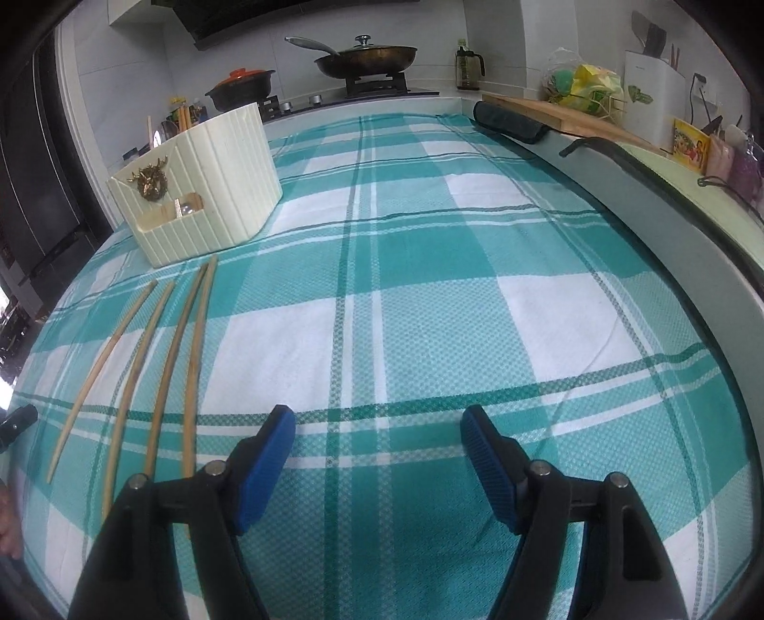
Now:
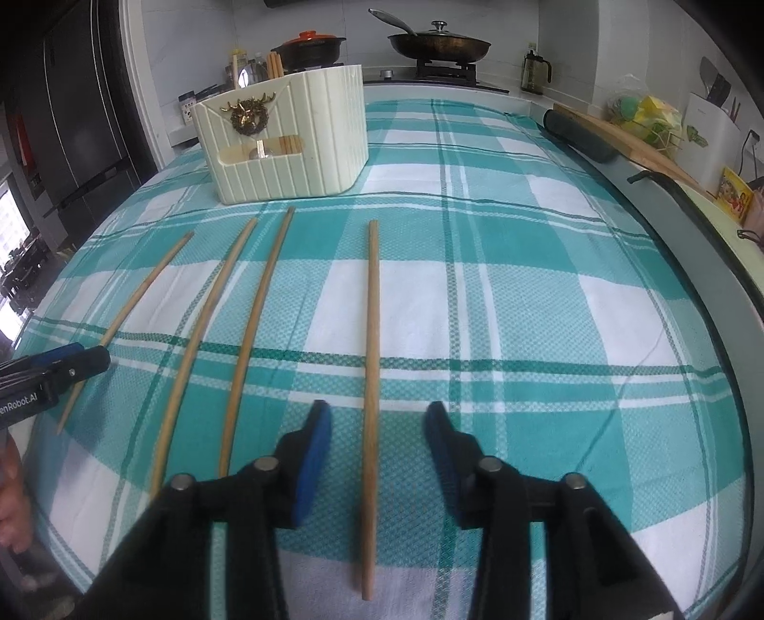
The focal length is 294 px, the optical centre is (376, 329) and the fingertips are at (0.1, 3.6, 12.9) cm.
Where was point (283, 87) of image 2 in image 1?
[172, 149]
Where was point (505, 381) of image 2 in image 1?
[392, 428]
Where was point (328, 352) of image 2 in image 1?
[218, 413]
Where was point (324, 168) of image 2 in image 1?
[226, 219]
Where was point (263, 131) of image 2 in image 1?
[166, 195]
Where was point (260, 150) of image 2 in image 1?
[179, 208]
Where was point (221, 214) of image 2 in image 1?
[150, 279]
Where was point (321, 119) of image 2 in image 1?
[212, 173]
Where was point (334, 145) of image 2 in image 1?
[231, 194]
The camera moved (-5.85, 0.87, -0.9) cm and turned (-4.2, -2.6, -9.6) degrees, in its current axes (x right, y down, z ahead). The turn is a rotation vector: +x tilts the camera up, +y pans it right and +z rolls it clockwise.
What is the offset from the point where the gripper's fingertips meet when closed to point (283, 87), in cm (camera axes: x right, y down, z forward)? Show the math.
Same point in image 1: (172, 149)
Lens distortion: too large to triangulate
Depth ≈ 16.7 cm
Right of the camera ≈ -7.5 cm
Down from the camera ≈ -19.5 cm
Offset = (right, down, depth) − fingertips = (-7.5, -19.5, 16.7) − (0.1, 3.6, 12.9) = (-7.6, -23.1, 3.8) cm
Is that point where the fingertips would close? no
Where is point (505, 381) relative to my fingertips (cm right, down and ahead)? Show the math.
Same point in image 1: (392, 428)
Lens distortion: too large to triangulate
Depth ≈ 13.5 cm
Right of the camera ≈ 6.4 cm
Down from the camera ≈ 2.6 cm
Offset = (right, down, depth) − fingertips = (6.4, 2.6, 13.5) − (0.1, 3.6, 12.9) = (6.3, -1.0, 0.6) cm
Is that point where the fingertips would close? no
